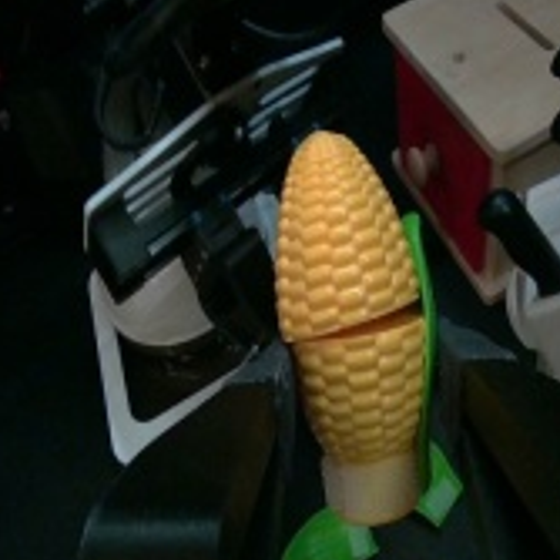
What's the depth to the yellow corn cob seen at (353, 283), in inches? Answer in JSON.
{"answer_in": 4.6}

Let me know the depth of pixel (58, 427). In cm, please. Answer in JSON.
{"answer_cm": 40.6}

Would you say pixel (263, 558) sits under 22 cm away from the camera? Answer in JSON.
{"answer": true}

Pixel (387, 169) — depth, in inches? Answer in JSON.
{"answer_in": 18.1}

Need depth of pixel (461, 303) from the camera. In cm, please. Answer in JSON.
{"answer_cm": 36.8}

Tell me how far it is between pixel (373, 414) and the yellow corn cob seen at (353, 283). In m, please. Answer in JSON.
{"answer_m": 0.023}

